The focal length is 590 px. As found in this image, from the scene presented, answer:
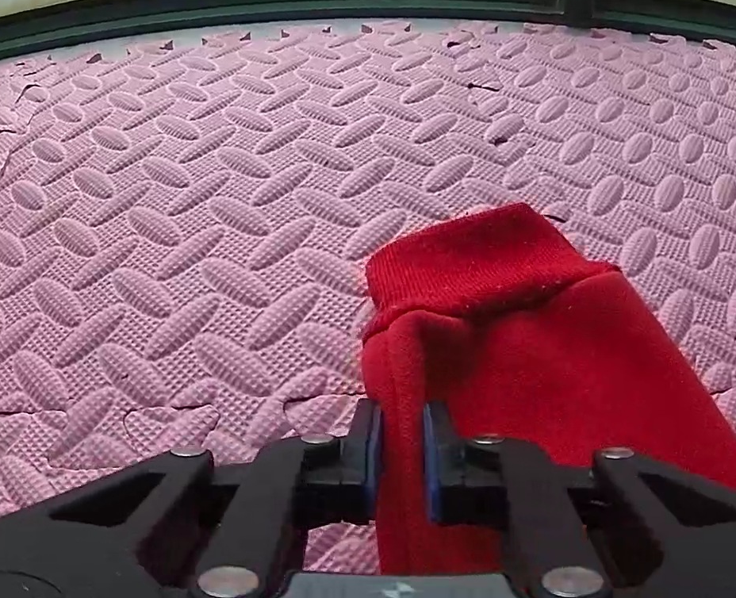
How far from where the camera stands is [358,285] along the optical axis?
8.86 inches

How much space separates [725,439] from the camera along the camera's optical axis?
14.8cm

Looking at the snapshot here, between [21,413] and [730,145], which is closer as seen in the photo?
[21,413]

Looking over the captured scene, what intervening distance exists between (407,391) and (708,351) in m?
0.132

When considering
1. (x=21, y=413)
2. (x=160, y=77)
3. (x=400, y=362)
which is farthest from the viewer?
(x=160, y=77)

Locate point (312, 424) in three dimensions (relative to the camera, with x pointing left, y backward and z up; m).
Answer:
(0.018, -0.187, -0.041)

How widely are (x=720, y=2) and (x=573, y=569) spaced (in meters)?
0.575

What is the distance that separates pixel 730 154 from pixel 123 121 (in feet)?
1.145

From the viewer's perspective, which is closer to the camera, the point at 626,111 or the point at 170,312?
the point at 170,312

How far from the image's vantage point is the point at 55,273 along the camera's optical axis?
22.9 cm

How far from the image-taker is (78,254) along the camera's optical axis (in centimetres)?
23.6

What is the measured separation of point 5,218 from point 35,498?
154mm

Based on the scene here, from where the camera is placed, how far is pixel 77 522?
0.069 metres

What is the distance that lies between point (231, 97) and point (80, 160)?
9.1 cm

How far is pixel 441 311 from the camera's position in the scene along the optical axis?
0.173 metres

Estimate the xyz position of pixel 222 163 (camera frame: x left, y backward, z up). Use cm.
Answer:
(7.0, -27.2, 6.4)

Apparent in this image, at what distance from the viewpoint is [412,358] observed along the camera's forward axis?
0.529 ft

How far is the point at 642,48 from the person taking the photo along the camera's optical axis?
1.226 ft

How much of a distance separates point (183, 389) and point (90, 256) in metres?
0.084

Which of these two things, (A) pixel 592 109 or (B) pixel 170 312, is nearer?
(B) pixel 170 312

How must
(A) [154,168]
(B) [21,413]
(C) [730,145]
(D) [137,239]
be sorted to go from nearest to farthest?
(B) [21,413], (D) [137,239], (A) [154,168], (C) [730,145]

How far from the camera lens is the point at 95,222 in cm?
24.8

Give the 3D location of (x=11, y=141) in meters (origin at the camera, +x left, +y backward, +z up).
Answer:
(0.214, -0.295, 0.090)
